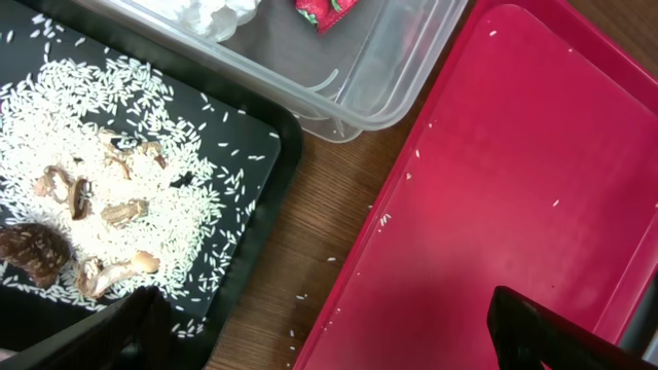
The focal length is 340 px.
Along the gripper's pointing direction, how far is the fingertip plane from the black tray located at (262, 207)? ~137 millimeters
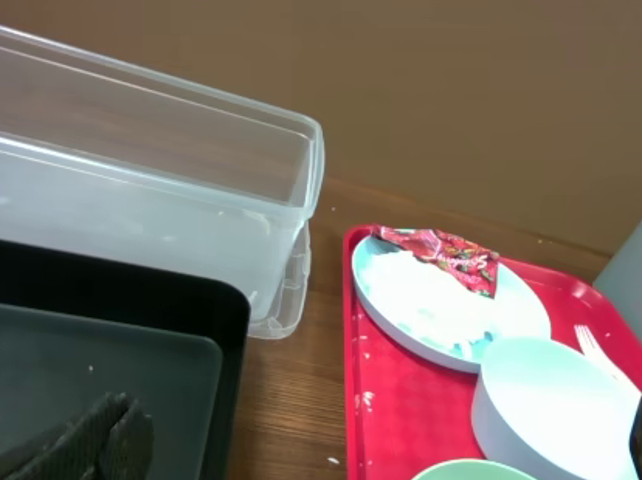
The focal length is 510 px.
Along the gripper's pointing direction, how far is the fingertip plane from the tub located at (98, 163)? ~190 millimeters
